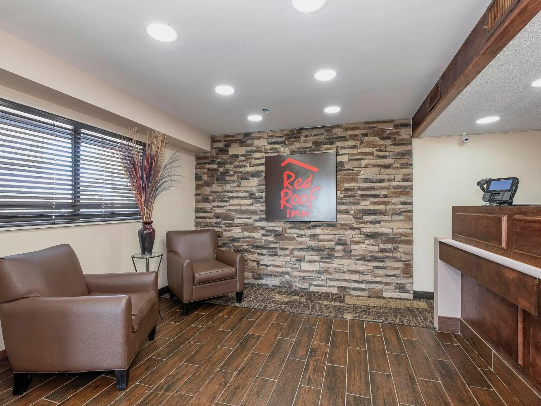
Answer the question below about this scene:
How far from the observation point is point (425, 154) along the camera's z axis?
380cm

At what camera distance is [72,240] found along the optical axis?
2.57 metres

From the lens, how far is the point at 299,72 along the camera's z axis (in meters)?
2.42

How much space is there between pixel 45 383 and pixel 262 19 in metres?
2.87

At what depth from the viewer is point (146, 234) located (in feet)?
9.76

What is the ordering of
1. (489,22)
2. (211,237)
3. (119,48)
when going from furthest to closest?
1. (211,237)
2. (119,48)
3. (489,22)

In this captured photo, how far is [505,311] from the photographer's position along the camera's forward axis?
2.11m

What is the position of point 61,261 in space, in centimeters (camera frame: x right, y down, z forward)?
(-169, 48, 216)

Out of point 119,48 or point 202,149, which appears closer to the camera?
point 119,48

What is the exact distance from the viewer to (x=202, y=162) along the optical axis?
4675 millimetres

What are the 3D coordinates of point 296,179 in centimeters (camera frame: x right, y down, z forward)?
(38, -35, 418)

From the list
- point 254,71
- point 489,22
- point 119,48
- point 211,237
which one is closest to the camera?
point 489,22

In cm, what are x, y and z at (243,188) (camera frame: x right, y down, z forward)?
(-44, -24, 446)

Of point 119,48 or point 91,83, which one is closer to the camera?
point 119,48

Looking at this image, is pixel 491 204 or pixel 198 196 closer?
pixel 491 204

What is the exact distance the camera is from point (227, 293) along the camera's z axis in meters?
3.43

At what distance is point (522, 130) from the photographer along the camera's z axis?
3.48m

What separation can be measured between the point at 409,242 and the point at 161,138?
11.3ft

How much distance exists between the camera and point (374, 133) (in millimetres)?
3923

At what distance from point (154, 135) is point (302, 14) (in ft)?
7.72

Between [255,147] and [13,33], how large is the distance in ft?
9.92

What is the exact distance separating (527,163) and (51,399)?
5164 millimetres

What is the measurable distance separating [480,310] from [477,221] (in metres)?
0.81
